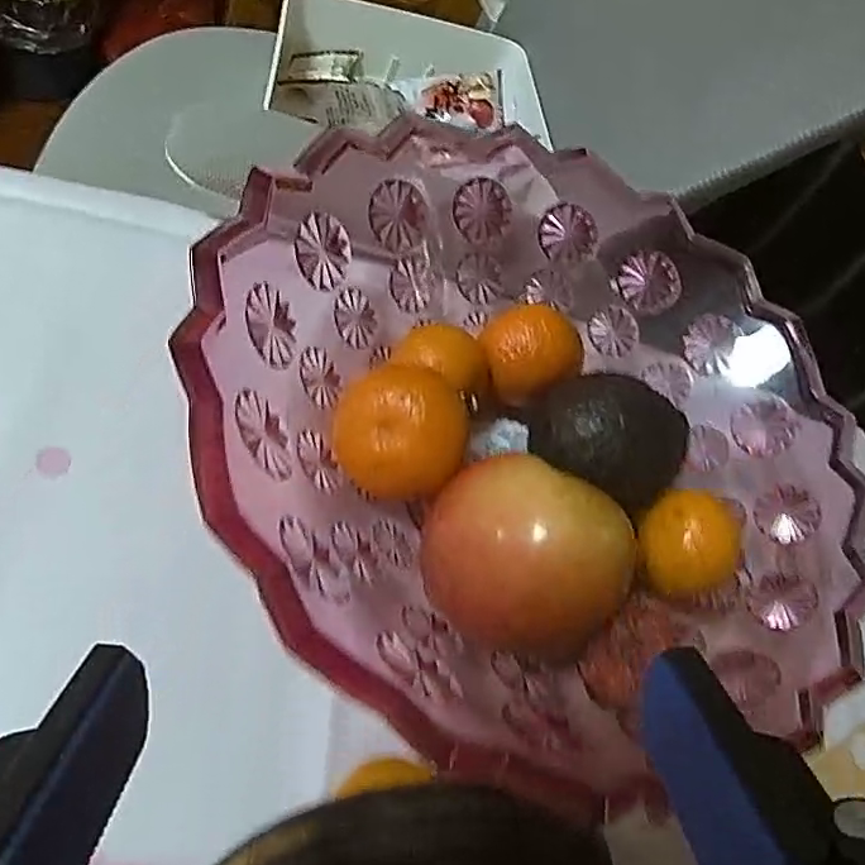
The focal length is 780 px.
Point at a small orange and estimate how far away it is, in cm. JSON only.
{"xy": [400, 423], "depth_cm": 24.8}
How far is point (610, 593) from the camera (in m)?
0.226
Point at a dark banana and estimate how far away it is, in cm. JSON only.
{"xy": [329, 861], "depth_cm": 17.6}
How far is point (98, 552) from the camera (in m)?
0.245
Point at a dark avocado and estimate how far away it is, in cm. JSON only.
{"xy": [617, 434], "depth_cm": 26.7}
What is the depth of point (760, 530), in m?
0.298
